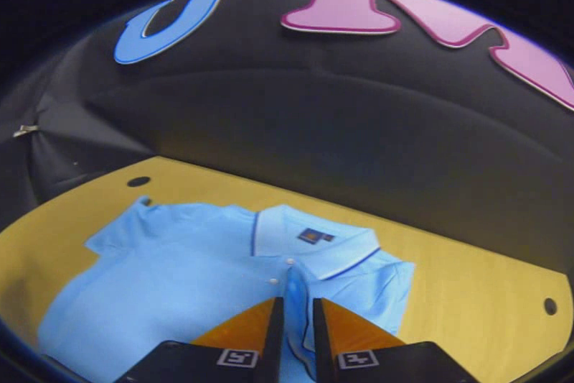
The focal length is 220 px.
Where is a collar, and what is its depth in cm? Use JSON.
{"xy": [329, 259], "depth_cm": 26.6}
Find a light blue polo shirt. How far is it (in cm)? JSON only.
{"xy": [199, 259], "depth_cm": 24.0}
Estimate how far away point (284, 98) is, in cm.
25.7
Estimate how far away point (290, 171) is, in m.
0.367
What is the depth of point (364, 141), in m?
0.264
